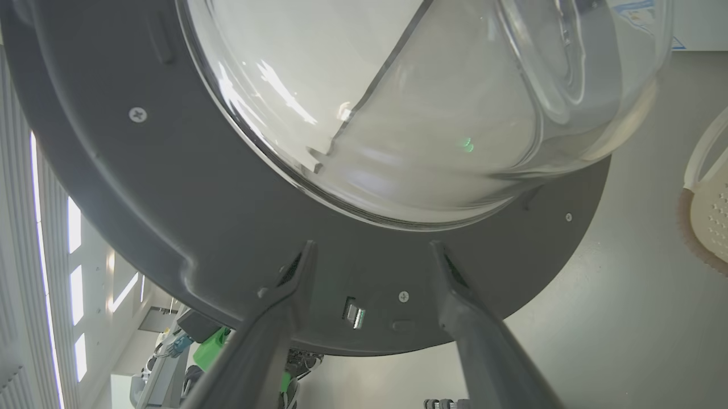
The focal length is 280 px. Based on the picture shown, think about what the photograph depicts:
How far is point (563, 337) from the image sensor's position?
42.6 cm

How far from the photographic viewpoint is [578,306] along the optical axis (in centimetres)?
42.1

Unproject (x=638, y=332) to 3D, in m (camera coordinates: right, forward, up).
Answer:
(0.360, 0.347, -0.170)

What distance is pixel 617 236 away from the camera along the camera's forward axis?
1.322ft

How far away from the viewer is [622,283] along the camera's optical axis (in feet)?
1.247

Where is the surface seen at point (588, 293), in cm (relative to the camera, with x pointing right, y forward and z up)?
(34.3, 41.4, -14.0)

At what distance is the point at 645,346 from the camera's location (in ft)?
1.104

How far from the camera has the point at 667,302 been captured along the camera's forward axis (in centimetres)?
33.1

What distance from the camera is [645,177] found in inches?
15.38

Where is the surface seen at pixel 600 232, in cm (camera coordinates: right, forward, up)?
(37.0, 42.5, -4.7)

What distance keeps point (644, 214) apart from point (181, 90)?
1.813 feet

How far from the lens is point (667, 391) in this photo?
0.993ft

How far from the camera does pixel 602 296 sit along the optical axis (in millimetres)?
397
